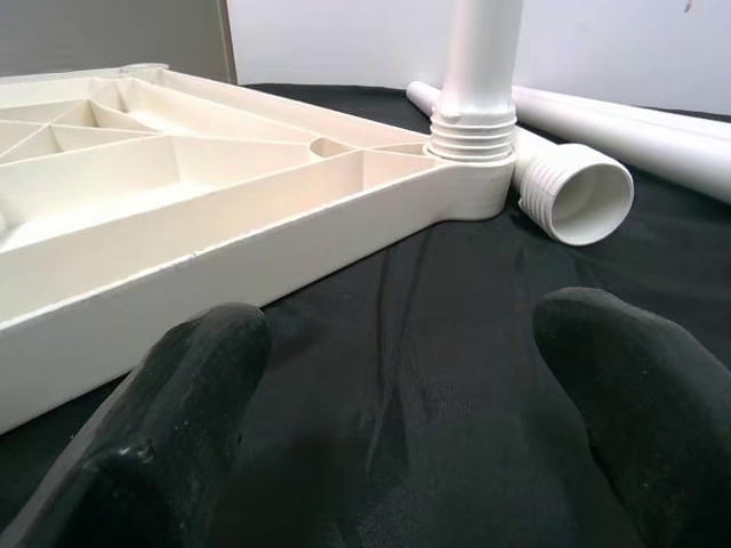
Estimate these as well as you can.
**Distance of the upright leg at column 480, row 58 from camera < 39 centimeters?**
yes

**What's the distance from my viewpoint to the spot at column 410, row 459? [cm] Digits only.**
12.6

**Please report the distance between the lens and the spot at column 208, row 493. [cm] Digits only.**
7.0

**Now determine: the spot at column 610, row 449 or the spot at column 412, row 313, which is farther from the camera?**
spot at column 412, row 313

